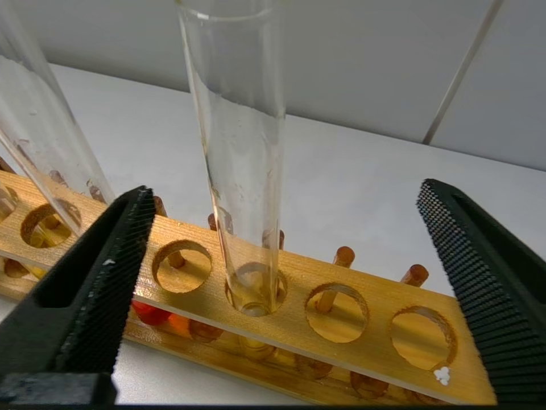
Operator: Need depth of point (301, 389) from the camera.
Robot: 182mm.
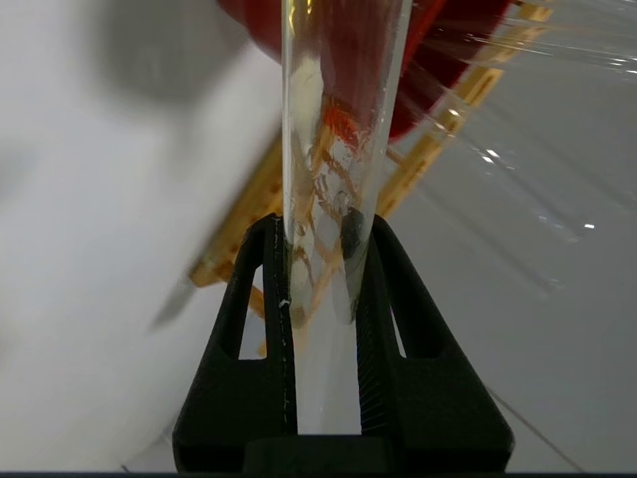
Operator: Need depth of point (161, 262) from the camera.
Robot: 281mm.
